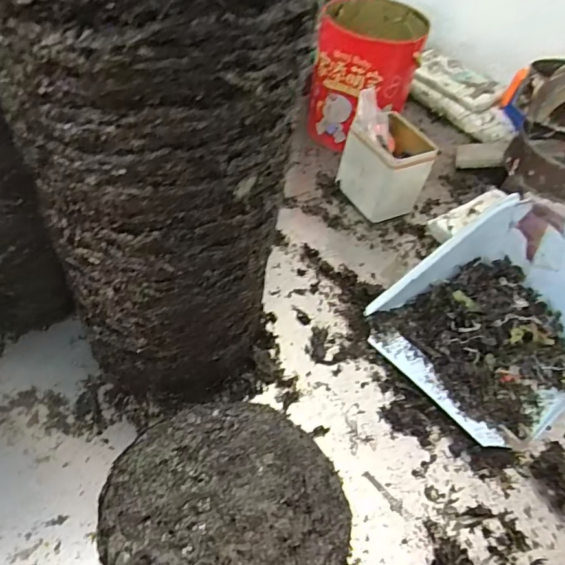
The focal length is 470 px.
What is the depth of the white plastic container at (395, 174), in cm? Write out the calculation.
Endpoints: (406, 119), (360, 213)
Physical size ≈ 16.3 cm
Size in pixels = sqrt((406 - 360)^2 + (213 - 119)^2) = 105 px
Distance from the camera = focal length * physical size / size in pixels = 470 * 16.3 / 105 = 73.0 cm
